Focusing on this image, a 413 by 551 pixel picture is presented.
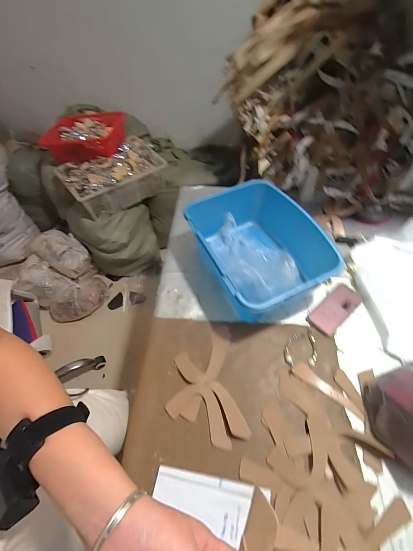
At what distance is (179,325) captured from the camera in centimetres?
68.3

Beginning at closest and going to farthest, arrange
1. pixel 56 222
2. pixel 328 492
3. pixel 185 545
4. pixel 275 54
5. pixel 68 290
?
1. pixel 185 545
2. pixel 328 492
3. pixel 275 54
4. pixel 68 290
5. pixel 56 222

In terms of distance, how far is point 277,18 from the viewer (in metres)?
1.008

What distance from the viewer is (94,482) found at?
0.781 ft

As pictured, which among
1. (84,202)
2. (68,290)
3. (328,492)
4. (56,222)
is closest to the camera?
(328,492)

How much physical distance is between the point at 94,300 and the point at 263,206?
3.510ft

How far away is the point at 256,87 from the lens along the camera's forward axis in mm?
1034

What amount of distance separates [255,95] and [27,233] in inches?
59.01

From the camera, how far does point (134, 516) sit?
22.0cm

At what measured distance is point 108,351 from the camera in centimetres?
138.3

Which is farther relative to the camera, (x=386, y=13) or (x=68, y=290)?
(x=68, y=290)

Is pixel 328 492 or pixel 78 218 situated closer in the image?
pixel 328 492

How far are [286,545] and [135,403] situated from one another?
384mm

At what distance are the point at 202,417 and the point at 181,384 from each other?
0.264 ft

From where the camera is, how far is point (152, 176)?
1.348m

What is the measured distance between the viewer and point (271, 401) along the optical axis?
1.893 ft

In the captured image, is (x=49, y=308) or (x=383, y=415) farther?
(x=49, y=308)

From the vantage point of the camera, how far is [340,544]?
0.450 metres

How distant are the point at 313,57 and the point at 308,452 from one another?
114.4 cm

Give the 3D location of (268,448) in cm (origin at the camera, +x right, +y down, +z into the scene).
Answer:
(12.3, 34.4, 53.1)

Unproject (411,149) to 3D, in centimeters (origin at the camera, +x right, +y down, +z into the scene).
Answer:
(60.3, -37.1, 78.7)

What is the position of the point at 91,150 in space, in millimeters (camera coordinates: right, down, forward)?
(-559, -608, 1299)

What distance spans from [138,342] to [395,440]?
1131mm
